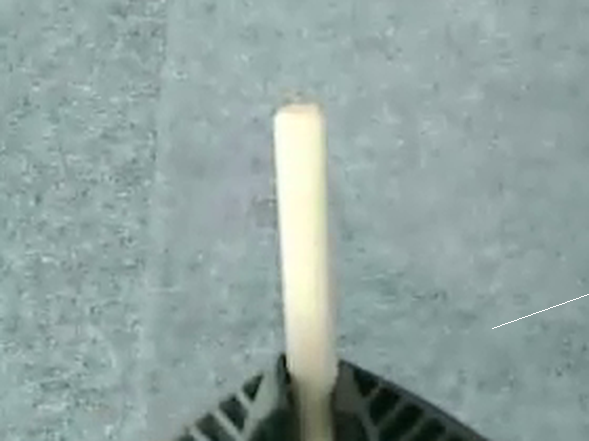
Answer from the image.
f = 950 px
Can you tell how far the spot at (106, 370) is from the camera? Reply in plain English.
Roughly 343mm.

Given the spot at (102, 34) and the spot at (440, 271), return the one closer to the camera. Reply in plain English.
The spot at (440, 271) is nearer the lens.

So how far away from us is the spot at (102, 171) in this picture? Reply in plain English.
Roughly 362mm from the viewpoint.

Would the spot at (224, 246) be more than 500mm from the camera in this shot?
no

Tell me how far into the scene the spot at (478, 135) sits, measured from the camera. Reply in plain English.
That's 330mm.

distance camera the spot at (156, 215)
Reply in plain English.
Looks like 352mm.

